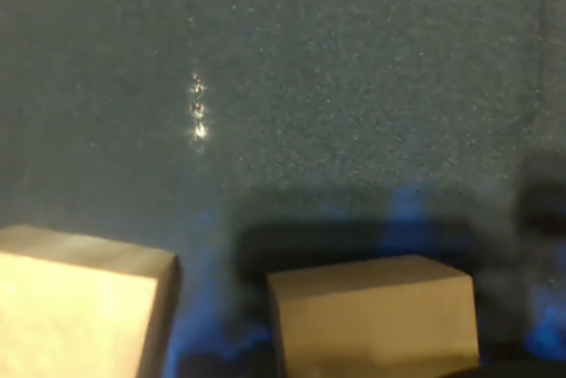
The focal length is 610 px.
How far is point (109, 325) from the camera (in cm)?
17.5
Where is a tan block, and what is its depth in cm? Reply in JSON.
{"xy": [375, 320], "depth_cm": 18.5}
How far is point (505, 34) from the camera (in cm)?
24.4
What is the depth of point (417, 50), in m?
0.24
